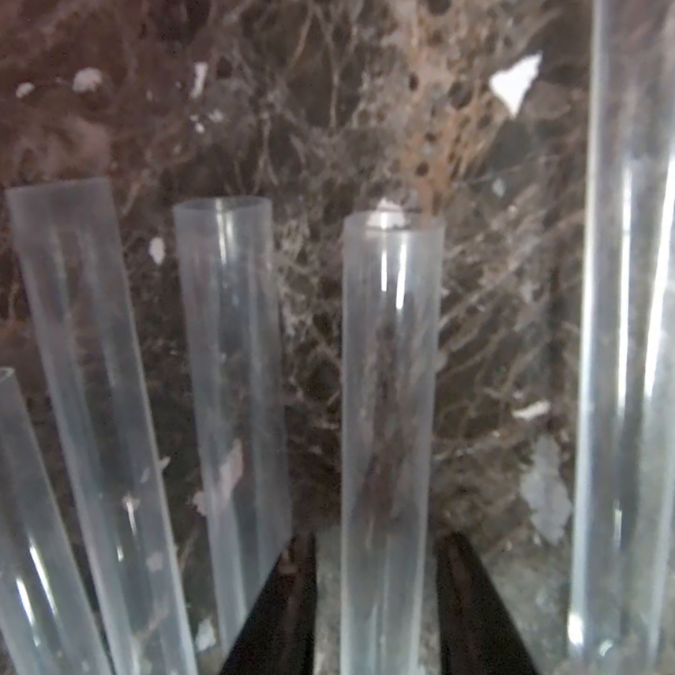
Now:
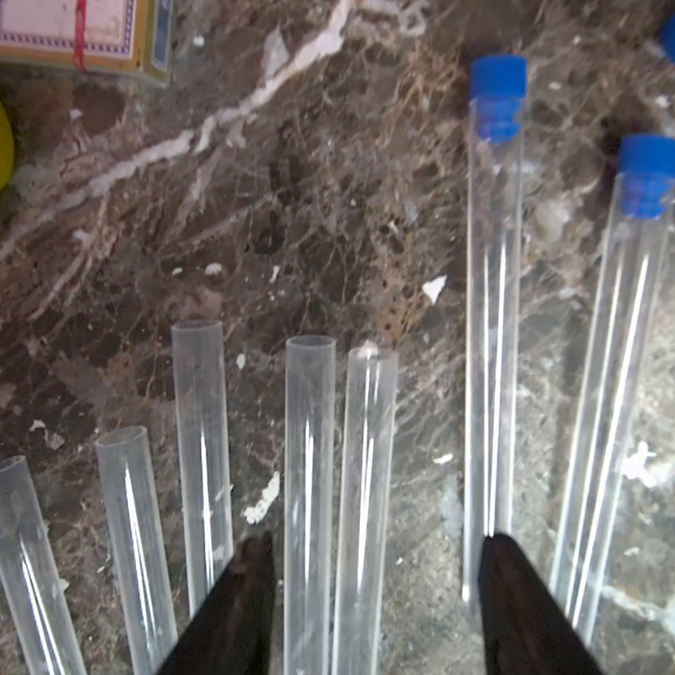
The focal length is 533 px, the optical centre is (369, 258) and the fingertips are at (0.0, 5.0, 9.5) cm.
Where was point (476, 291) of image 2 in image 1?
[609, 81]
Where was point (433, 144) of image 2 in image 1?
out of view
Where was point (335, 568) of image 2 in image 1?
[340, 583]
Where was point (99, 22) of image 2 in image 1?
out of view
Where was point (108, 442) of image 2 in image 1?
out of view
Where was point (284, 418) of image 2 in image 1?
[242, 349]
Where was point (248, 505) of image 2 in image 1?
[197, 489]
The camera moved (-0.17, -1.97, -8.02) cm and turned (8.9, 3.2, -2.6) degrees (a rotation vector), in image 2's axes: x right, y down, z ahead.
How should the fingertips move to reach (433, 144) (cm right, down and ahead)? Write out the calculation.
In image 1: out of view, so can't triangulate
Depth ~ 16.2 cm
Right of the camera ~ 1.9 cm
Down from the camera ~ -3.2 cm
From the fingertips = (right, down, depth) - fingertips = (1.9, -3.2, 16.2) - (0.0, 5.0, 9.5) = (1.9, -8.2, 6.7) cm
Between the fingers? no
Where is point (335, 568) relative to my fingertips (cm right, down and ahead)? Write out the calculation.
In image 1: (340, 583)
Lens distortion: small
Corrected for the turn = (340, 583) rotated by (-8.9, -3.2, 2.6) degrees = (286, 709)
Disparity in y = 709 - 568 = 141 px
Pixels from centre = 709 - 258 = 451 px
Depth = (focal length * move down - pixels from centre * move ahead) / disparity = (533 * (-1.97) - 451 * (-8.02)) / 141 = (-1050.01 - (-3617.02)) / 141 = 2567.01 / 141 = 18.2 cm
Right of the camera ~ -1.1 cm
Down from the camera ~ 9.9 cm
From the fingertips = (right, down, depth) - fingertips = (-1.1, 9.9, 18.2) - (0.0, 5.0, 9.5) = (-1.1, 4.9, 8.7) cm
Between the fingers? no
